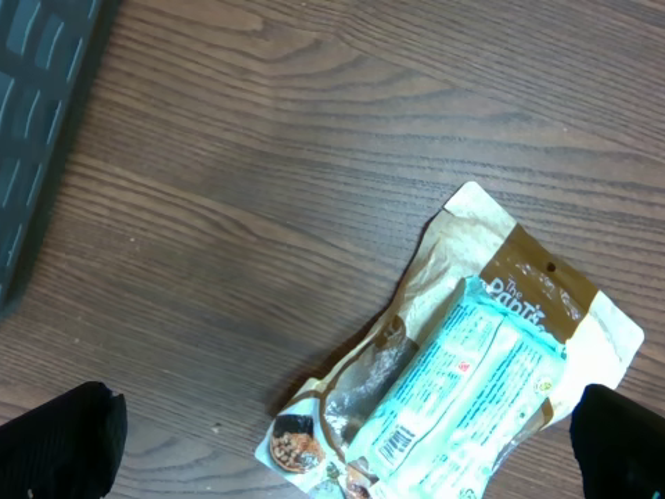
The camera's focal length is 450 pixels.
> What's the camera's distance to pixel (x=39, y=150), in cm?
The depth is 24.0 cm.
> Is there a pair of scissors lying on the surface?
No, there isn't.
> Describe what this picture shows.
A light blue packet with printed text lies on top of a brown and cream snack-style bag on a wood-grain surface, with a dark plastic slotted object at the upper left and two black gripper tips at the lower edges.
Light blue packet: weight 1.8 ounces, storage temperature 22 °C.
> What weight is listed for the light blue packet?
1.8 ounces
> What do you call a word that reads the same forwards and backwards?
A palindrome
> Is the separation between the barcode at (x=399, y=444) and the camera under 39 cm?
yes
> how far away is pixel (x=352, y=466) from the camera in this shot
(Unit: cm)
Roughly 26.5 cm from the viewpoint.
